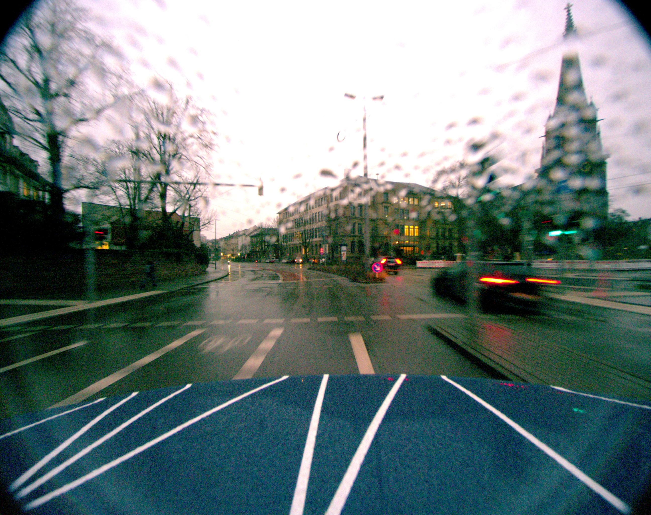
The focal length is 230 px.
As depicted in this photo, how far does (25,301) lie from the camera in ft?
33.8

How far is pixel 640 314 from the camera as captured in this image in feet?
21.4

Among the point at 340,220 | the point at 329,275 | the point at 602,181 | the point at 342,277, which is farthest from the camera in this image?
the point at 602,181

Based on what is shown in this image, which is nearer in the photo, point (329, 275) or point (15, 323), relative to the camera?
point (15, 323)

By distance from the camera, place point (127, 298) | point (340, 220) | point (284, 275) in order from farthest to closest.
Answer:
1. point (340, 220)
2. point (284, 275)
3. point (127, 298)

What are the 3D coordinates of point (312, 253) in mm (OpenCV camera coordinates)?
(-4037, -1681, 62549)

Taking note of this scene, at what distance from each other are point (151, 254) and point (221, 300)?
37.6 feet

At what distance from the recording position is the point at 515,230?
47.3 m

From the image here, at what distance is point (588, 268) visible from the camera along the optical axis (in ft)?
83.0

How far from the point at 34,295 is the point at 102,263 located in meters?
3.19

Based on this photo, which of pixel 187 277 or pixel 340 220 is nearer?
pixel 187 277

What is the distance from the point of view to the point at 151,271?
14.4 m

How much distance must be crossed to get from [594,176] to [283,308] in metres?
113

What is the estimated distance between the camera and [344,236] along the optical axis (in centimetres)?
5025

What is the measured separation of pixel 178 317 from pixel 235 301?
259cm

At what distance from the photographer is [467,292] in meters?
4.37

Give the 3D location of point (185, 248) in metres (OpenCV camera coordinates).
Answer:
(-13.88, -1.12, 22.46)

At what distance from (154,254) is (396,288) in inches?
701

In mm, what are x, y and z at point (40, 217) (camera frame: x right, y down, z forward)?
(-13271, -1977, 10592)

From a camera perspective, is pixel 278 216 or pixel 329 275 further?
pixel 278 216

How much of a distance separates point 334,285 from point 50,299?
1384cm

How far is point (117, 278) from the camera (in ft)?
48.3

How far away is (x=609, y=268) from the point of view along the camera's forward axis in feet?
78.8
